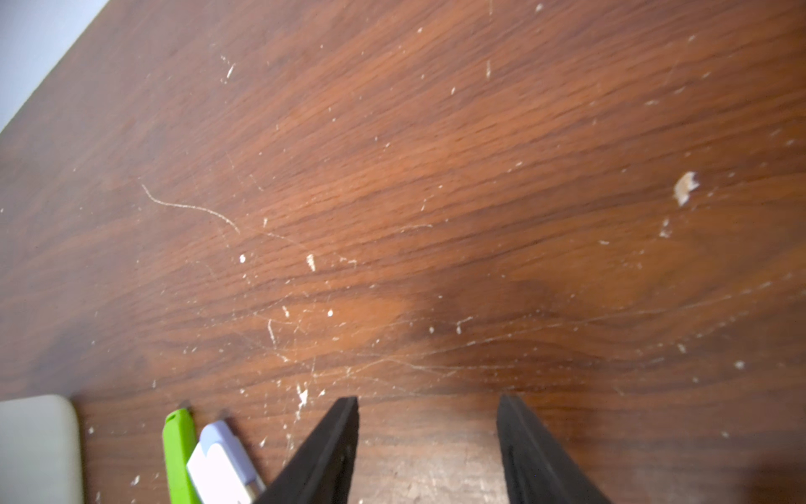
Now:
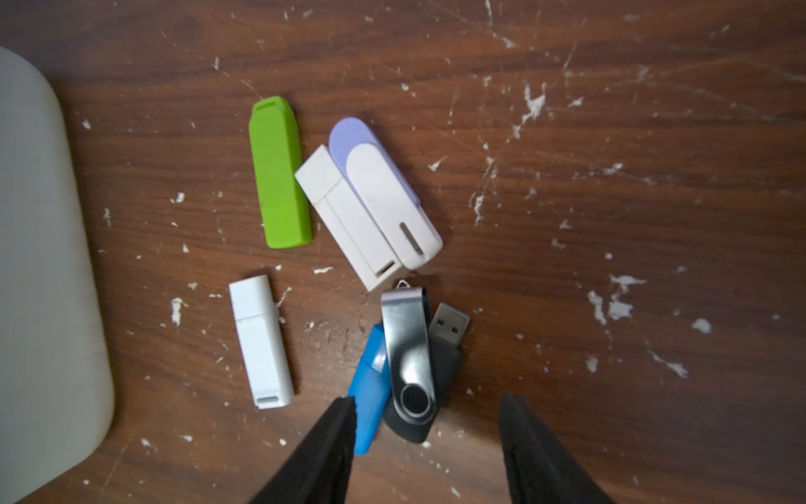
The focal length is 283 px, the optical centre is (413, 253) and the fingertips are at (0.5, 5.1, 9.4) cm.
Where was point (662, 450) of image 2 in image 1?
out of view
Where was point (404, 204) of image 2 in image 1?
[239, 486]
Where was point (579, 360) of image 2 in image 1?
out of view
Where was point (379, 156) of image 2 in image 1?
[223, 451]
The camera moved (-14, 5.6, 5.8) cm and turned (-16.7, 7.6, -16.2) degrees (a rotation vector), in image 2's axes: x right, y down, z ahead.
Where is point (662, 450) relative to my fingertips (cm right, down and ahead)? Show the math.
In image 1: out of view, so can't triangulate
Estimated depth: about 9.6 cm
Right of the camera: about 8.4 cm
Down from the camera: about 6.2 cm
From the fingertips = (right, down, depth) - fingertips = (8.4, 6.2, 9.6) - (0.5, 5.1, 9.4) = (7.9, 1.1, 0.2) cm
Between the fingers? no
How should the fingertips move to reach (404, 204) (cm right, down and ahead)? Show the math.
In image 1: (239, 486)
Lens distortion: small
With the camera's turn undone = (239, 486) rotated by (16.7, -7.6, 16.2) degrees = (169, 332)
Shift in x = 169 - 404 = -235 px
Pixels from centre = 169 - 413 = -244 px
Depth = (focal length * move right - pixels from centre * move ahead) / shift = (283 * (-14) - (-244) * 5.8) / (-235) = (-3962 - (-1415.2)) / (-235) = -2546.8 / (-235) = 10.8 cm
Right of the camera = (x - centre x) * depth / focal length = (404 - 413) * 10.8 / 283 = -0.3 cm
Down from the camera = (y - centre y) * depth / focal length = (204 - 253) * 10.8 / 283 = -1.9 cm
From the fingertips = (right, down, depth) - fingertips = (-0.3, -1.9, 10.8) - (0.5, 5.1, 9.4) = (-0.8, -7.0, 1.4) cm
Between the fingers? no
